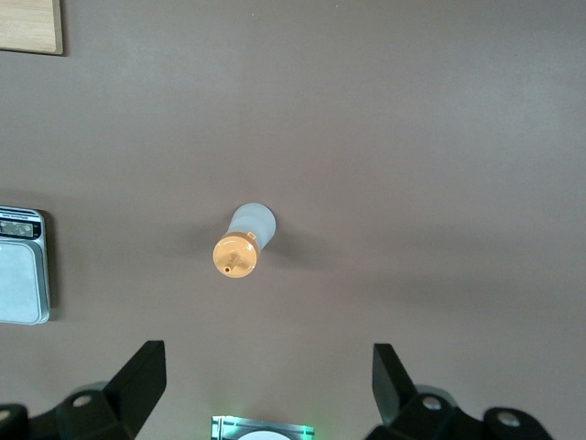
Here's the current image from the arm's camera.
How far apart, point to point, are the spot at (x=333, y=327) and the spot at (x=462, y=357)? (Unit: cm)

That's roughly 23.5 cm.

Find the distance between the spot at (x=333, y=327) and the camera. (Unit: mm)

613 mm, roughly.

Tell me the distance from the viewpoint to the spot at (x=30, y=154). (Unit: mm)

It's about 560 mm away.

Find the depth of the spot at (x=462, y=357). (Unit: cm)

Its depth is about 61.8 cm.

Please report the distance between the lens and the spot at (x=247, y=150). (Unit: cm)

Somewhere near 54.5 cm.

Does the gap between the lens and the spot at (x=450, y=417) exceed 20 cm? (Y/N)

N

